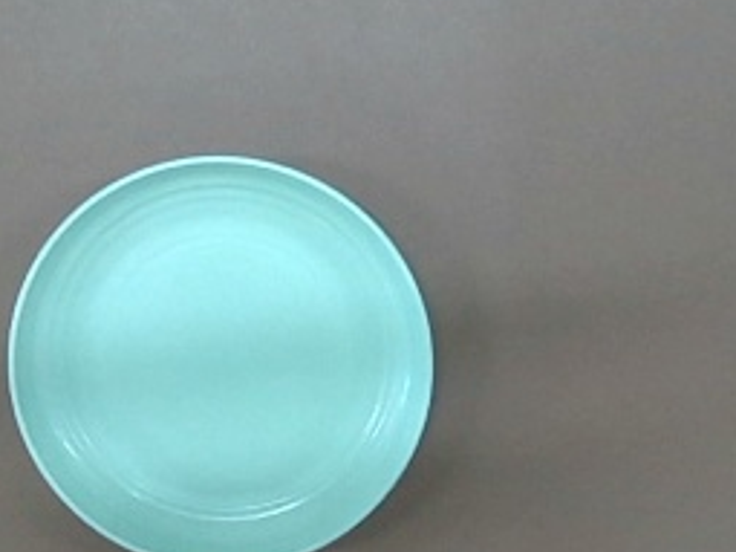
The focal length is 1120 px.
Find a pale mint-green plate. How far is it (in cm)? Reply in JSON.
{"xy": [217, 333], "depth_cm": 53.8}
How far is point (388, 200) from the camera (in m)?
0.53
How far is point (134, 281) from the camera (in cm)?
53.3
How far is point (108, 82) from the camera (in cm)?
52.2
